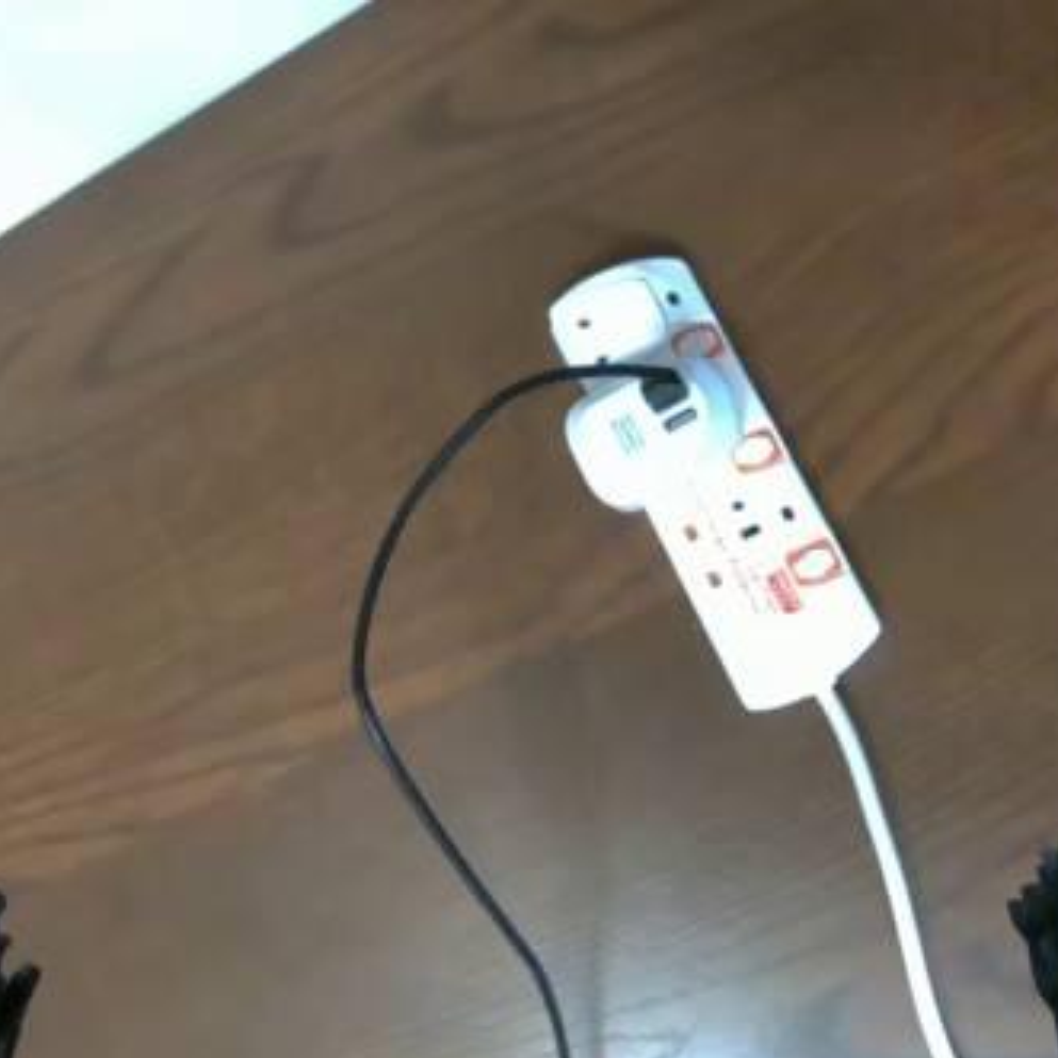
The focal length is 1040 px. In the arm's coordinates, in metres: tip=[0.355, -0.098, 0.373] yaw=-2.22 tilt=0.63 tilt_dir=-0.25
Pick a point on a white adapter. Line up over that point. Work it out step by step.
White adapter: at (679, 449)
Going straight down, the gripper lands at: (722, 770)
Gap right in the image ≈ -0.010 m
Gap up in the image ≈ 0.131 m
Image right, in the arm's axes = (cos(yaw), sin(yaw)) = (cos(-2.22), sin(-2.22)) = (-0.605, -0.797)
Image up, in the arm's axes = (-sin(yaw), cos(yaw)) = (0.797, -0.605)
Move = gap right * image right + gap up * image up = -0.010 * (-0.605, -0.797) + 0.131 * (0.797, -0.605) = (0.110, -0.071) m
Goal = tip + move = (0.355, -0.098) + (0.110, -0.071) = (0.465, -0.169) m
Distance to move = sqrt(0.110^2 + (-0.071)^2) = 0.131 m
Lined up before the move (within 0.02 m)? 0.131 >= 0.02, so no
